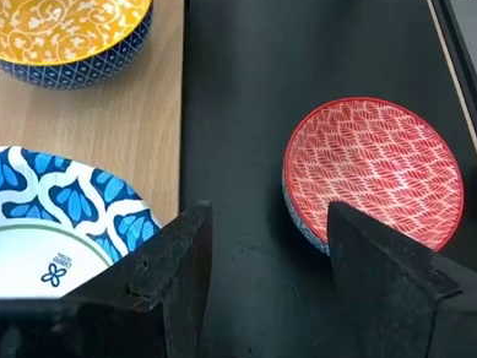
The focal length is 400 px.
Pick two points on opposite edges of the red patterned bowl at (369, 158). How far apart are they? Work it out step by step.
Real span ≈ 12.1 cm
Edge pixels: (282, 177), (458, 171)
Apparent span = √((458 - 282)² + (177 - 171)²) = 176 px
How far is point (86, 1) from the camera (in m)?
0.30
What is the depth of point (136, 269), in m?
0.07
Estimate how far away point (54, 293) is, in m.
0.21
